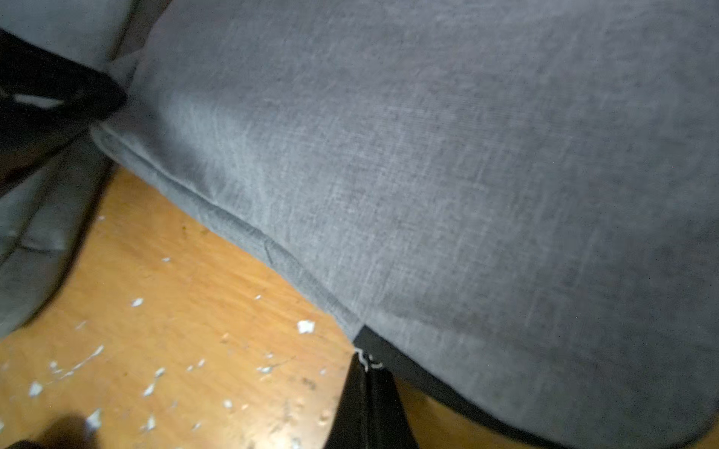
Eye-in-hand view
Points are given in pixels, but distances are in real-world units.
Point [481, 107] to point [252, 219], how far?

Estimated: 9.3 centimeters.

camera to point [252, 219] longer than camera to point [582, 194]? Return a boolean.

true

camera to point [345, 203] distance pls

The camera is 8.2 centimeters from point [345, 203].

